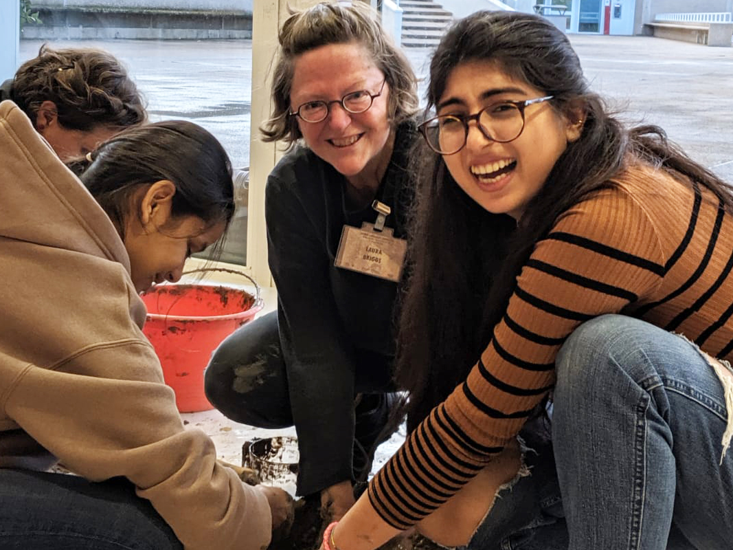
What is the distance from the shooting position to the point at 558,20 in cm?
172

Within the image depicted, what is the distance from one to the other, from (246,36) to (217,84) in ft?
1.08

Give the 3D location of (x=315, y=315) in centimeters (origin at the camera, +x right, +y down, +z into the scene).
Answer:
(-10, 8, 174)

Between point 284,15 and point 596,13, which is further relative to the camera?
point 284,15

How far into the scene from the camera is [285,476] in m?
1.93

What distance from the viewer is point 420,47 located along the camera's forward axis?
2.78 metres

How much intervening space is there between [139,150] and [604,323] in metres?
0.76

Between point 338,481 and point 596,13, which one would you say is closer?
point 338,481

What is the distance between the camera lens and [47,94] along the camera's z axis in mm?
1932

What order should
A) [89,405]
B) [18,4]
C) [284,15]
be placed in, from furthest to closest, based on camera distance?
[18,4] > [284,15] > [89,405]

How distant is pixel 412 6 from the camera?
9.84ft

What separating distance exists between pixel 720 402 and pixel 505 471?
0.40 meters

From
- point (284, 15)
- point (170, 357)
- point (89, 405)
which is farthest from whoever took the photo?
point (284, 15)

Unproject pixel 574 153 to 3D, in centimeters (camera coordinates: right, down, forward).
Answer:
(30, -17, 126)

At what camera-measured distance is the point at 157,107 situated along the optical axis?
3.70 m

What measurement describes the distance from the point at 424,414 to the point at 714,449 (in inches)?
20.4

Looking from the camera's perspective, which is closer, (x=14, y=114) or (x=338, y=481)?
(x=14, y=114)

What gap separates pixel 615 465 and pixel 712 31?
1.81 m

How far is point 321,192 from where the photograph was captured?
175cm

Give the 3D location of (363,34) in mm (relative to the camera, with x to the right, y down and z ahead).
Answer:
(-6, -454, 1660)

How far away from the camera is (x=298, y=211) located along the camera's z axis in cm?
174

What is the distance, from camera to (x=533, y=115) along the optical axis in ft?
4.14

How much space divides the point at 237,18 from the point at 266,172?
0.61 meters
